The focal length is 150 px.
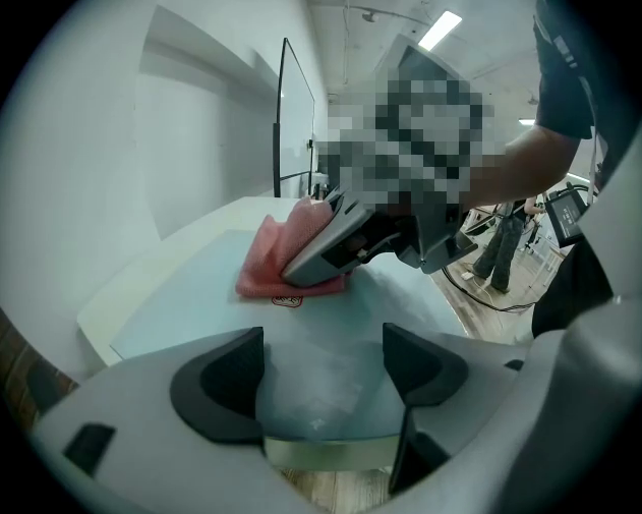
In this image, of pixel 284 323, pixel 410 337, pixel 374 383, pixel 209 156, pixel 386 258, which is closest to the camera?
pixel 410 337

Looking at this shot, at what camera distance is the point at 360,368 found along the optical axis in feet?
0.282

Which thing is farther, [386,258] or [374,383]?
[386,258]

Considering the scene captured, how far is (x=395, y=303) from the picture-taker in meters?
0.137

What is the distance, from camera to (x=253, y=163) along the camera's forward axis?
102.9cm

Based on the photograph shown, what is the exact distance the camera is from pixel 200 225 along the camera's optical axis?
0.403m

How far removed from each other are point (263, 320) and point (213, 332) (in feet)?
0.130

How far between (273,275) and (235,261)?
6.9cm

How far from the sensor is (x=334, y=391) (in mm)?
73

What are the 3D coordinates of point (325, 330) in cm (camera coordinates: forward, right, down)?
(11.1, 0.3, 5.6)

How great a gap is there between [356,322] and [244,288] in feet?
0.335

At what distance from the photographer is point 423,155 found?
59 mm

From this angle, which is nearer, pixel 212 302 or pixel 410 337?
pixel 410 337

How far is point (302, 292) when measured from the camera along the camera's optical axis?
142 mm

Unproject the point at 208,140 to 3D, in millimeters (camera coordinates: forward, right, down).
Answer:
(546, -564, -575)

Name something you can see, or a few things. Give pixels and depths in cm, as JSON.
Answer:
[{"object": "small sticker", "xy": [287, 299], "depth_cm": 13.3}]

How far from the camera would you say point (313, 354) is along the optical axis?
0.093 meters

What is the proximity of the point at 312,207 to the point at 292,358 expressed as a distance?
121mm
